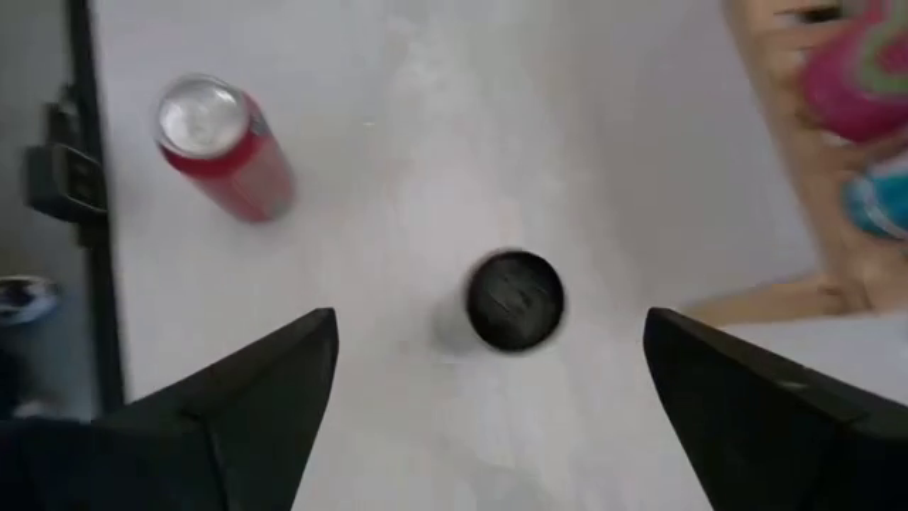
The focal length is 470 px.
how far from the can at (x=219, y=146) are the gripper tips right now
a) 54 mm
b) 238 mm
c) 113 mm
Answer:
b
